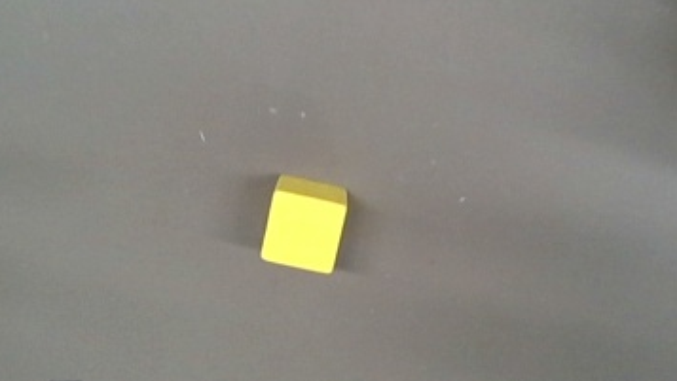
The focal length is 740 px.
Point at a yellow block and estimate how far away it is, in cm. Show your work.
Position in the image: (306, 220)
Edges: (268, 216), (342, 232)
Apparent size = √((342 − 268)² + (232 − 216)²) = 76 px
Actual size ≈ 5.0 cm
Distance = focal length × actual size ÷ apparent size = 740 × 5.0 ÷ 76 = 48.7 cm
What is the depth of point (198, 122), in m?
0.522
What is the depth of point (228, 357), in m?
0.556
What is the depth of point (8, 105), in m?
0.518
